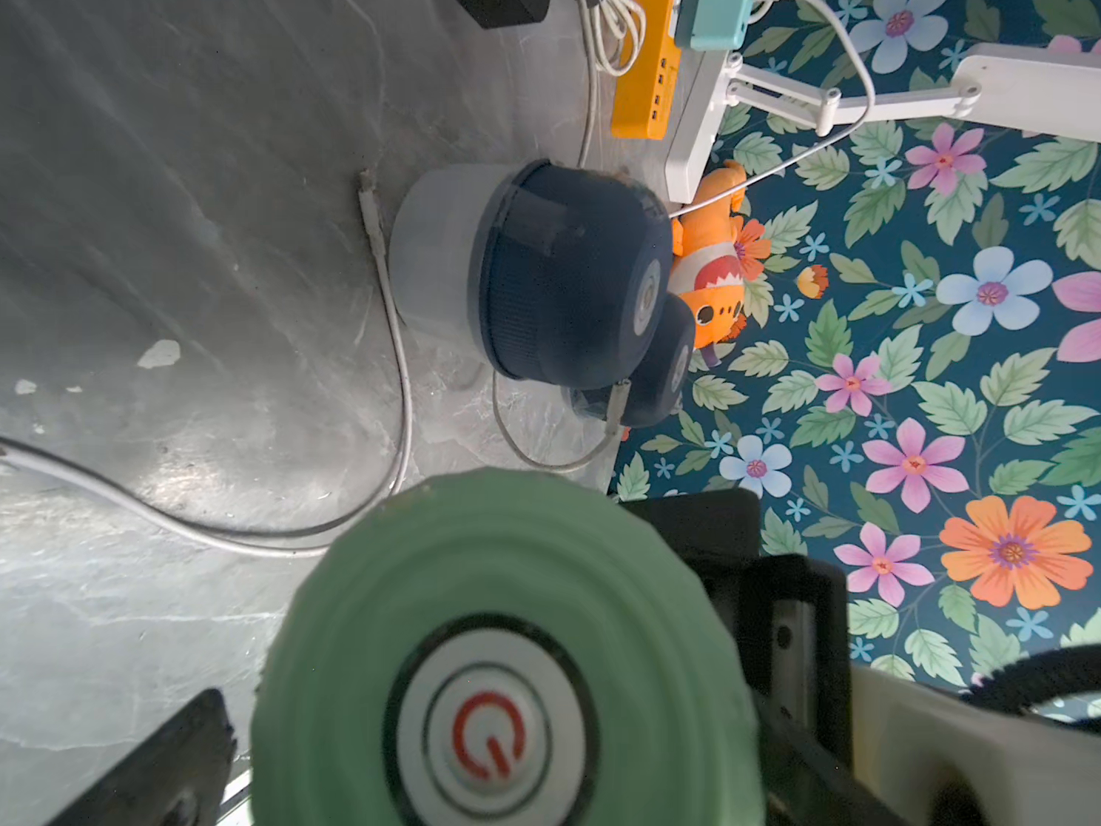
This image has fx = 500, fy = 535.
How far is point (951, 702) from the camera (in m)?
0.11
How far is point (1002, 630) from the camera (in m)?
0.59
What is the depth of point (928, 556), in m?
0.62
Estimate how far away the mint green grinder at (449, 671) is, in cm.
7.7
